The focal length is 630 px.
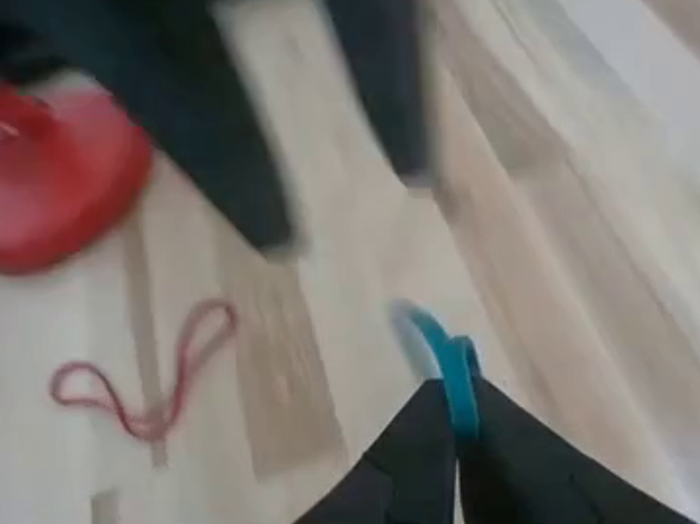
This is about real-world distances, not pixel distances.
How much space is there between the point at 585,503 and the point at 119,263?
38.7 centimetres

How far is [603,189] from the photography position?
0.334 metres

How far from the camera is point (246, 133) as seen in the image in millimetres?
120

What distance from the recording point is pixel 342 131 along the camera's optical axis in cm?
41.8

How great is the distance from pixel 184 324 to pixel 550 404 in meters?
0.207

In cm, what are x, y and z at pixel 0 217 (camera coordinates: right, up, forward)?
(-22.5, 2.8, 43.0)

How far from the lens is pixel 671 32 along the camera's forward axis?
14.98 inches

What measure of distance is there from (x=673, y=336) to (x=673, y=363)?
14mm

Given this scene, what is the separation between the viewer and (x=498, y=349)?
0.302m

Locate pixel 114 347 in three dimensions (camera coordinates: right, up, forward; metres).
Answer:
(-0.135, -0.050, 0.374)

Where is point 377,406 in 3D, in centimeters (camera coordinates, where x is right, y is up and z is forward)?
(1.4, -7.0, 30.5)

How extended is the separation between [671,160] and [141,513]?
1.072 ft

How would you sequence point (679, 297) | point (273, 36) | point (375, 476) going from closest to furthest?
1. point (375, 476)
2. point (679, 297)
3. point (273, 36)

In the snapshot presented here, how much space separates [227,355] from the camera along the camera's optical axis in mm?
348

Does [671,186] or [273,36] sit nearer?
[671,186]

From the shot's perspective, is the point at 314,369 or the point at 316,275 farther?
the point at 316,275

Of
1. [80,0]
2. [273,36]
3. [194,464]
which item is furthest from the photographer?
[273,36]

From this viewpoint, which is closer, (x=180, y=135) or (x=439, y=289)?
(x=180, y=135)

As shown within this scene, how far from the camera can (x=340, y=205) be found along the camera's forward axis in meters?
0.383

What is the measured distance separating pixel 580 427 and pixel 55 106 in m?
0.415

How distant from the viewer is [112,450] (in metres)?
0.336

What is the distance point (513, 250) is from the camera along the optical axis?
0.330m

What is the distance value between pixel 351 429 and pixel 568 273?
13.2 centimetres
